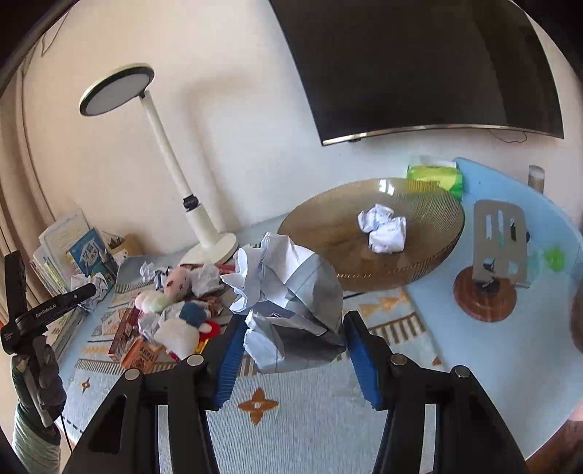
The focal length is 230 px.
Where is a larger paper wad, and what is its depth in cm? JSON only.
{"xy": [288, 292], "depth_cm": 9.5}
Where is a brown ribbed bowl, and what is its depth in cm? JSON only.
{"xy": [323, 224], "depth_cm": 40.2}
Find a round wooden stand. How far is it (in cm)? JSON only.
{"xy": [466, 292], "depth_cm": 21.1}
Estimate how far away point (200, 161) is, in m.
0.478
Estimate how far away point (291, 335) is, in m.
0.094
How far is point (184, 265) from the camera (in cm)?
42.9
